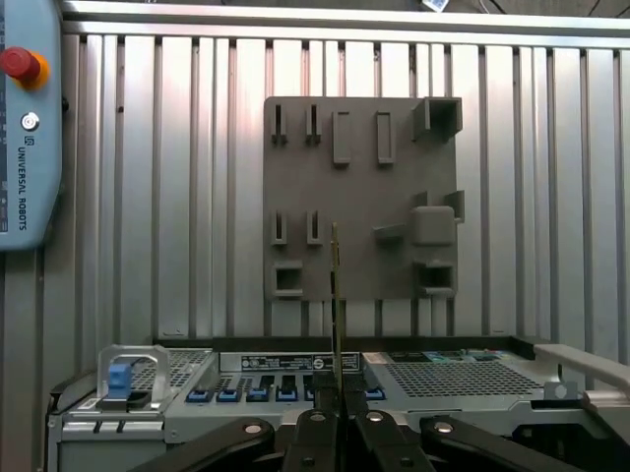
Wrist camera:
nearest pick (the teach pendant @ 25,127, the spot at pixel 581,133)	The teach pendant @ 25,127
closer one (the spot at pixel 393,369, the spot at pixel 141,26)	The spot at pixel 393,369
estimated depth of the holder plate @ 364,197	0.416 m
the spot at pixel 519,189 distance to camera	0.435 m
